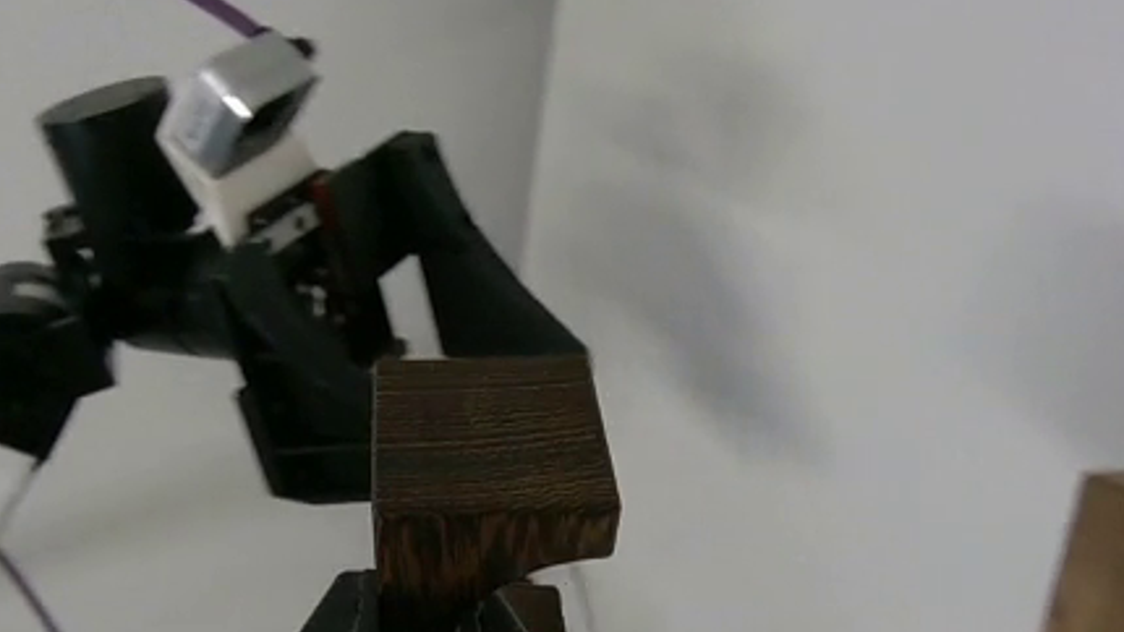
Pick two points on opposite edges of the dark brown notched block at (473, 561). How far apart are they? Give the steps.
True size ≈ 2.7 cm
Endpoints: (377, 565), (593, 558)
Size in the image = √((593 - 377)² + (565 - 558)²) = 216 px
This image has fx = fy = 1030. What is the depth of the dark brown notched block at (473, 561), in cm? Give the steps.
Depth = focal length · true size / size in the image = 1030 · 2.7 / 216 = 12.9 cm
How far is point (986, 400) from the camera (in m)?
0.362
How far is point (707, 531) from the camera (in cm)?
54.4
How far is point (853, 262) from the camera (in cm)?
42.8
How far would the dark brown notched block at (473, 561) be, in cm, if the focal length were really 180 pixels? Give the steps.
Depth = focal length · true size / size in the image = 180 · 2.7 / 216 = 2.3 cm
